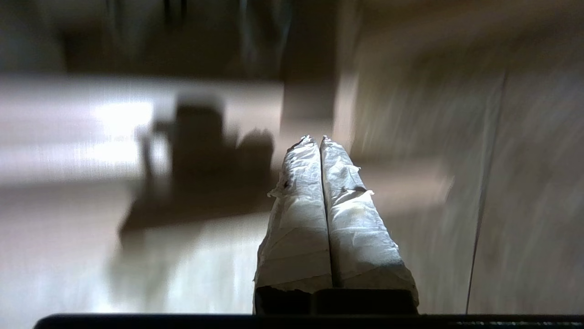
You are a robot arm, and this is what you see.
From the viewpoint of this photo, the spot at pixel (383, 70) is 37 centimetres away.
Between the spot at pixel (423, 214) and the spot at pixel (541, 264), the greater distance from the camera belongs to the spot at pixel (423, 214).
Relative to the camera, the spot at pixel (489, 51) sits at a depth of 25 centimetres.
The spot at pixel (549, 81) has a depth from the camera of 21 centimetres.
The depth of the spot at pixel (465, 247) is 29 centimetres.
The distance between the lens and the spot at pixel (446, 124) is 30 centimetres.
